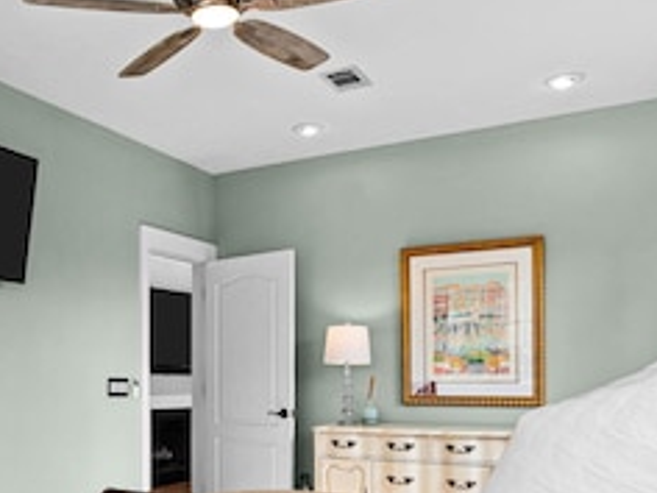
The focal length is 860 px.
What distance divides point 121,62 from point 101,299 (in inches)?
55.4

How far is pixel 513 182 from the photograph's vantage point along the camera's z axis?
17.6 feet

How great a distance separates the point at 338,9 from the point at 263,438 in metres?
2.74

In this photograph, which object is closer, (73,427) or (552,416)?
(552,416)

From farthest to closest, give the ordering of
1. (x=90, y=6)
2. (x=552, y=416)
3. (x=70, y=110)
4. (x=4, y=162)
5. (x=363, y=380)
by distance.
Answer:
(x=363, y=380)
(x=70, y=110)
(x=4, y=162)
(x=90, y=6)
(x=552, y=416)

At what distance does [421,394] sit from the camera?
17.4 ft

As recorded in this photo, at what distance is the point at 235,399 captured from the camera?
5510 millimetres

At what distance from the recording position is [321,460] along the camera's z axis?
504 cm

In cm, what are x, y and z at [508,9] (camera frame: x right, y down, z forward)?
(67, -91, 384)

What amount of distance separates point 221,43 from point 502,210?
215 cm

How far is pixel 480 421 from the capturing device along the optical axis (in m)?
5.21

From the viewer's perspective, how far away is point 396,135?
5504 mm

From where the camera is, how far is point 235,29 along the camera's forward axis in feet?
10.1

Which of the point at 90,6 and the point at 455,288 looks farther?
the point at 455,288

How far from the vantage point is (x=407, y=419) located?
17.5 feet

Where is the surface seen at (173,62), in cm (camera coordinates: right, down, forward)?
(-74, -84, 411)

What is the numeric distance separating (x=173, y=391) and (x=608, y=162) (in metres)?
3.98

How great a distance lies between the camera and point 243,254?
19.7 feet

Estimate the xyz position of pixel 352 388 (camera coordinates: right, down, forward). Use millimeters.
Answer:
(135, 908, 5503)

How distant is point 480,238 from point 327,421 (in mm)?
1449

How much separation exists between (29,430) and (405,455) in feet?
6.85

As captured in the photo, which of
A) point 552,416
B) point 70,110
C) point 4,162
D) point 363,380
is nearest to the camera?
point 552,416

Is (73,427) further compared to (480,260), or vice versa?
(480,260)
